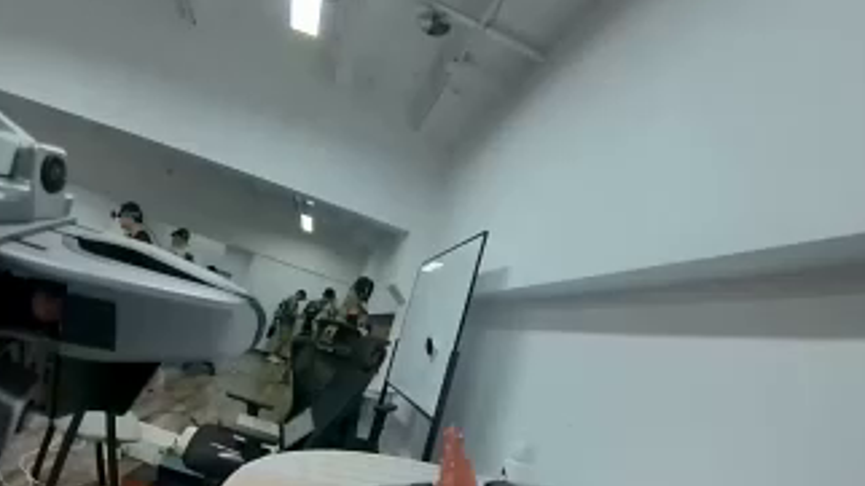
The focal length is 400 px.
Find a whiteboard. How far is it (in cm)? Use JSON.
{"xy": [428, 342], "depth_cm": 200.2}
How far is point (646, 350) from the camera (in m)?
1.160
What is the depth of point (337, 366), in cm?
205.0
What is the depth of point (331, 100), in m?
3.466
